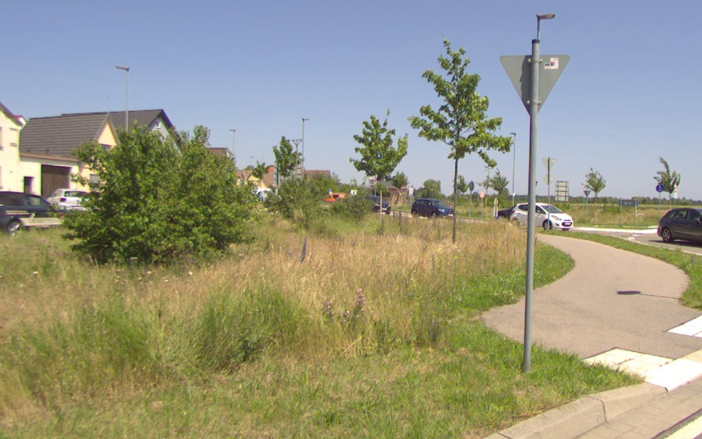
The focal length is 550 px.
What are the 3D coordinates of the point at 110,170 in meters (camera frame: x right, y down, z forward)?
(-3.74, -0.74, 8.86)

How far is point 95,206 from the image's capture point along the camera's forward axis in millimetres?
10182

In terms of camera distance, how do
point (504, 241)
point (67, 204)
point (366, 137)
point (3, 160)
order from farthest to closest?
1. point (3, 160)
2. point (366, 137)
3. point (504, 241)
4. point (67, 204)

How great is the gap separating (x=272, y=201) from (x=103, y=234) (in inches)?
586

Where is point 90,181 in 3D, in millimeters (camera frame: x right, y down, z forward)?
(-4393, -626, 9640)

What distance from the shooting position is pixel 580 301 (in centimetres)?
825

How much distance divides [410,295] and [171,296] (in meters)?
3.61

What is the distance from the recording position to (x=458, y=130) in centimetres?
1617

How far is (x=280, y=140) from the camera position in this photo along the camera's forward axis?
43448 mm

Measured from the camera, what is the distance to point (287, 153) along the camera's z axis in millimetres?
42995

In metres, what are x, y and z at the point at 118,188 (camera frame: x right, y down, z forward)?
(-3.67, -0.48, 8.99)

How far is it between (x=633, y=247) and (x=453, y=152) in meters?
7.02

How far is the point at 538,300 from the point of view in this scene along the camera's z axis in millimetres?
8346

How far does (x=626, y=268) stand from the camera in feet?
40.8

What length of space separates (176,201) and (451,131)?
9.02m

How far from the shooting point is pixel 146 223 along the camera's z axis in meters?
9.09

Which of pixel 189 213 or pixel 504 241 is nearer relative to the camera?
pixel 189 213

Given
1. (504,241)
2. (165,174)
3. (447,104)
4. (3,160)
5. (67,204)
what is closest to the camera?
(67,204)

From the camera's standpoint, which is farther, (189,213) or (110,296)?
(189,213)

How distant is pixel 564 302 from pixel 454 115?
918 cm

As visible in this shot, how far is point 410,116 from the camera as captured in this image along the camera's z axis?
15.9 metres

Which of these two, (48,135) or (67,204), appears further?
(48,135)

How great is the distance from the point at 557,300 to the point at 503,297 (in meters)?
0.88
